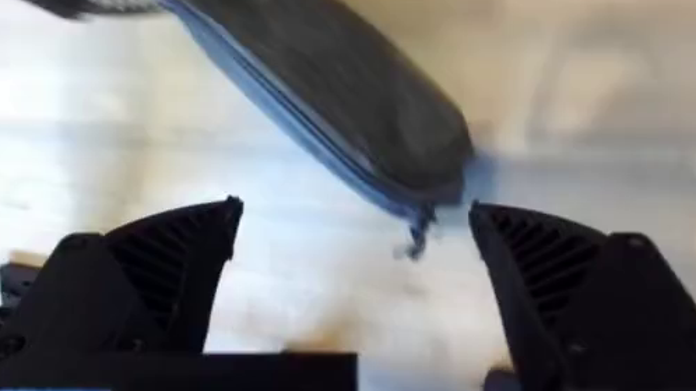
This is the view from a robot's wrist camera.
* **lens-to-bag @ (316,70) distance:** 28.4 cm.
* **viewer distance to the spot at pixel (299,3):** 31.2 cm.
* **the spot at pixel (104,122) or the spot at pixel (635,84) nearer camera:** The spot at pixel (635,84).
